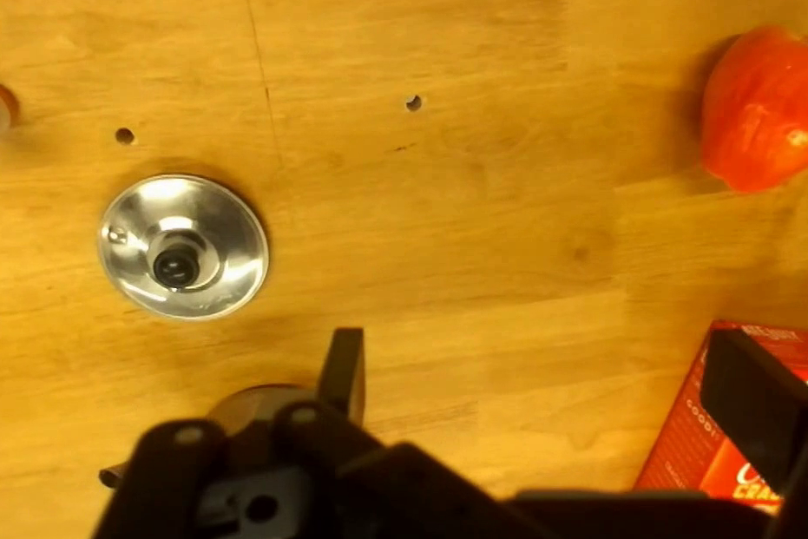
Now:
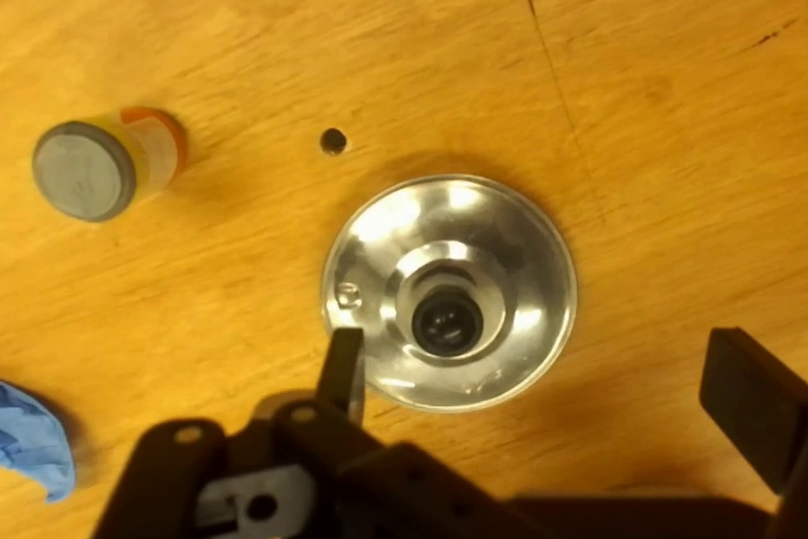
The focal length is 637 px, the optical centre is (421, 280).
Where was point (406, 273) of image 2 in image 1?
[161, 229]
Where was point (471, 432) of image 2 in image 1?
[189, 334]
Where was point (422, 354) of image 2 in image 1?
[157, 282]
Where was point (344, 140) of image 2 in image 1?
[132, 137]
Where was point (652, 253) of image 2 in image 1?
[319, 250]
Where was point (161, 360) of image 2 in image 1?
out of view
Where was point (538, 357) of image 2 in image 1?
[237, 297]
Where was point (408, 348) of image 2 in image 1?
[149, 276]
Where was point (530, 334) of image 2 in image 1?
[234, 283]
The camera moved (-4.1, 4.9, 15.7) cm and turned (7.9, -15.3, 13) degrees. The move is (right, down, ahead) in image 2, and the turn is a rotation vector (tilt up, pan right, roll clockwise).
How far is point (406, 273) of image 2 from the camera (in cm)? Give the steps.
Same point in image 1: (161, 229)
Lens distortion: small
Without the rotation = (161, 229) rotated by (-7.9, 15.3, -13) degrees = (347, 355)
Shift in y = 355 - 273 = 82 px
Pixels from centre = 355 - 280 = 75 px
Depth = (focal length * move down - pixels from centre * move ahead) / shift = (637 * 4.9 - 75 * 15.7) / 82 = (3121.3 - 1177.5) / 82 = 1943.8 / 82 = 23.7 cm
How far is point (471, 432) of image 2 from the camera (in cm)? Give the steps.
Same point in image 1: (189, 334)
Lens distortion: small
Without the rotation = (189, 334) rotated by (-7.9, 15.3, -13) degrees = (391, 449)
Shift in x = 391 - 471 = -80 px
Pixels from centre = 391 - 421 = -30 px
Depth = (focal length * move right - pixels from centre * move ahead) / shift = (637 * (-4.1) - (-30) * 15.7) / (-80) = (-2611.7 - (-471)) / (-80) = -2140.7 / (-80) = 26.8 cm
